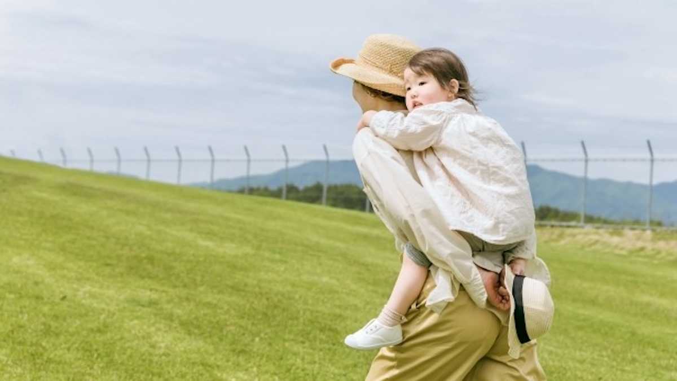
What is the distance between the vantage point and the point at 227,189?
137 feet

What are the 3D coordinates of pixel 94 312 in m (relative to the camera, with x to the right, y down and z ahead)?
(-2.37, 1.19, 9.04)

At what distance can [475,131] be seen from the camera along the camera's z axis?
3258mm

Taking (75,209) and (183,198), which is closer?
(75,209)

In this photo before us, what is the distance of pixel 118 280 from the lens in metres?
10.9

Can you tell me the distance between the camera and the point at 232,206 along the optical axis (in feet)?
81.1

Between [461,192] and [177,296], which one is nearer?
[461,192]

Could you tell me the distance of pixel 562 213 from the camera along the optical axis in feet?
111

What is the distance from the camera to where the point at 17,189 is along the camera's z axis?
1966cm

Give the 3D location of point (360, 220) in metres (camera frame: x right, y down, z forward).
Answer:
(0.61, 0.85, 26.28)

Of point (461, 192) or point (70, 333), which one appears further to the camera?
point (70, 333)

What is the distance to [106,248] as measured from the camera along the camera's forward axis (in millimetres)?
13070

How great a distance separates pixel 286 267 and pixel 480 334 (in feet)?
34.1

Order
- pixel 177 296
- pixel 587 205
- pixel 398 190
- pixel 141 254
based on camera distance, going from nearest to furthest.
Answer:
1. pixel 398 190
2. pixel 177 296
3. pixel 141 254
4. pixel 587 205

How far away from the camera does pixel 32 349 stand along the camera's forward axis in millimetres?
7504

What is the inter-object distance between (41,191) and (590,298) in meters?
11.9

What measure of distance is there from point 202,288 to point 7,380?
4.45 m

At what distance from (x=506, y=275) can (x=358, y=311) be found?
25.0ft

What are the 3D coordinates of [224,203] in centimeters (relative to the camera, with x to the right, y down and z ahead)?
(-316, 36, 2581)

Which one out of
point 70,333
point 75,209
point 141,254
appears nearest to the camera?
point 70,333

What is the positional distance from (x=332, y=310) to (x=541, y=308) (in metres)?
7.40

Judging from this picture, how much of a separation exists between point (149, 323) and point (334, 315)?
7.45ft

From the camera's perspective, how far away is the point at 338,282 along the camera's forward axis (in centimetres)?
1288
